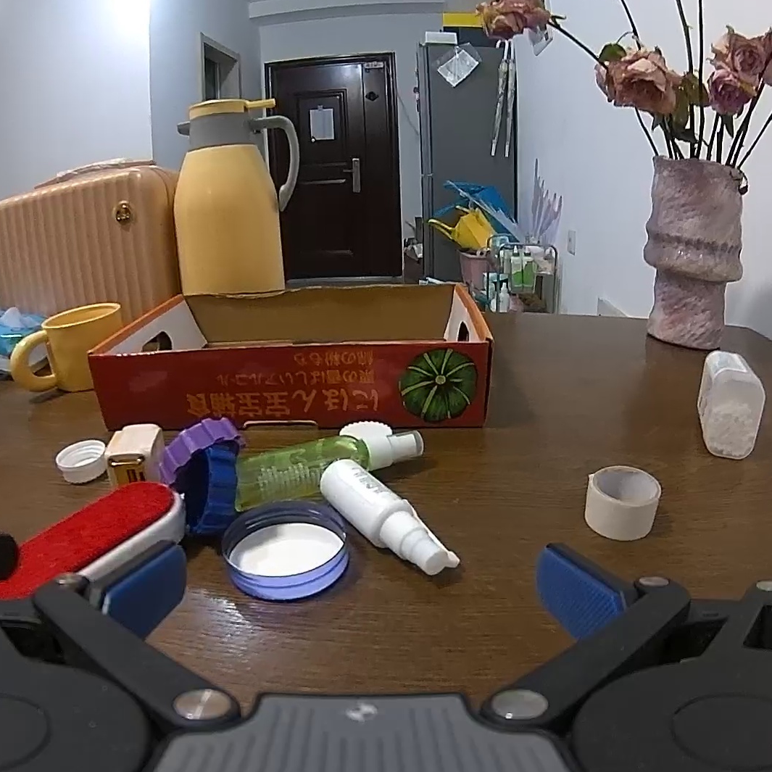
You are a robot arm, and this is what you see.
Is the blue-rimmed lid at <283, 549>'s width under 100 millimeters? (yes/no)
Yes

I'm wondering how far the tape roll at <605, 509> is from the blue-rimmed lid at <283, 549>. (Unit: millimetres)
182 millimeters

Depth to the red cardboard box at <331, 356>, please. (Unit: millimetres)
397 millimeters

